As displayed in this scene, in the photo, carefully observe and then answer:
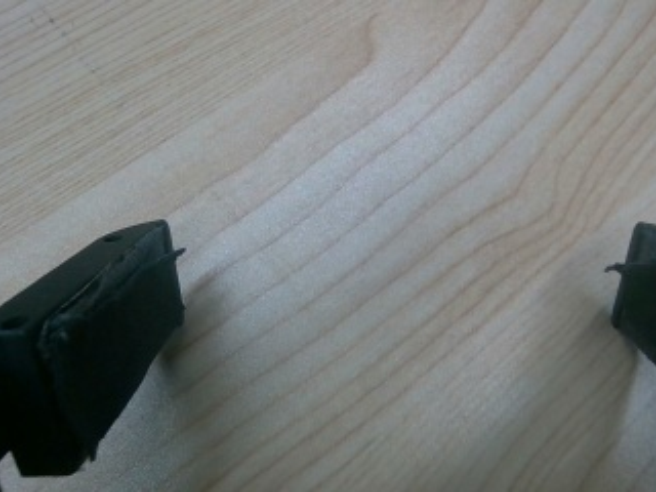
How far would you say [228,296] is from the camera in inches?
3.94

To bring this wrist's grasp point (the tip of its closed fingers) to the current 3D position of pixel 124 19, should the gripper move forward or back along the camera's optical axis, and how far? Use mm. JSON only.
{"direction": "forward", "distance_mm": 24}

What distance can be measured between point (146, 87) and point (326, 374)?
0.298 feet

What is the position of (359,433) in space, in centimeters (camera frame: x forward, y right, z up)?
(8.8, 0.6, -3.7)

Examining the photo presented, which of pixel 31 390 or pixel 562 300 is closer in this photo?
pixel 31 390

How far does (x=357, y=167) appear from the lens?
11.0cm

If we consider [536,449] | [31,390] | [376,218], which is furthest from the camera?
[376,218]

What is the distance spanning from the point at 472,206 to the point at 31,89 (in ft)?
0.397

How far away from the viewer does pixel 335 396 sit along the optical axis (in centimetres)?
9.0

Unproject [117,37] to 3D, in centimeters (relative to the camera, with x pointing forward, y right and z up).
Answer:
(13.2, -6.0, 6.0)

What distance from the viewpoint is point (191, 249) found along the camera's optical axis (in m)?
0.105

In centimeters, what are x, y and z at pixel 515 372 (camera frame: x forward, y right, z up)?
(9.0, 3.9, -2.6)

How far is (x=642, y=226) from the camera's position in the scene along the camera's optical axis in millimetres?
78

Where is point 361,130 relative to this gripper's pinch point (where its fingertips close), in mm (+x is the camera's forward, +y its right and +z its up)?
(4, -10, 32)

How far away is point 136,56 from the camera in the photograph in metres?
0.129

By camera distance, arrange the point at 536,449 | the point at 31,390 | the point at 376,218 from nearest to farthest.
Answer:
the point at 31,390 → the point at 536,449 → the point at 376,218

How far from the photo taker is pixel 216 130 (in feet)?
0.385

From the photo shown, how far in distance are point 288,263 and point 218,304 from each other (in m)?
0.018

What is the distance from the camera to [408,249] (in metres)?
0.101

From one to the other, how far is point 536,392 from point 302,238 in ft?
0.197

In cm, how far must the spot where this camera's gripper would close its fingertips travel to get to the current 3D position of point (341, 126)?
3.7

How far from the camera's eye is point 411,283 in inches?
3.87

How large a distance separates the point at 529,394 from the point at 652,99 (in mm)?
88

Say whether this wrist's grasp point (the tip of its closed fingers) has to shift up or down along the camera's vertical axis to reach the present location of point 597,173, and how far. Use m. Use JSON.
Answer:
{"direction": "up", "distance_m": 0.020}

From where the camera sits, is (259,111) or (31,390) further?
(259,111)

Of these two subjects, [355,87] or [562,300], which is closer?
[562,300]

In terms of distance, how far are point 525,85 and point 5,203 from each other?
13.6 cm
